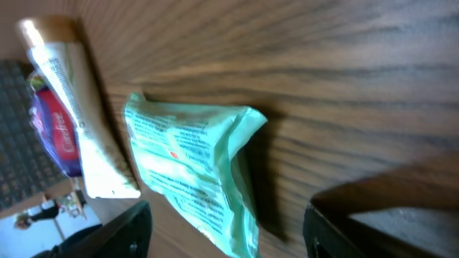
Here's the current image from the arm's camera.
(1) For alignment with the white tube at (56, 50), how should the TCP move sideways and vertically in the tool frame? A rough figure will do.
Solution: Approximately 17 centimeters left and 5 centimeters up.
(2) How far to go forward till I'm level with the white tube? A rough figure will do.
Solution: That'd be 16 centimeters.
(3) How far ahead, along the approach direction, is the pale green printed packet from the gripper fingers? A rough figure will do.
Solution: Looks like 2 centimeters.
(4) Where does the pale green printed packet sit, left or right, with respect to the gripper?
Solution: Going by the photo, left.
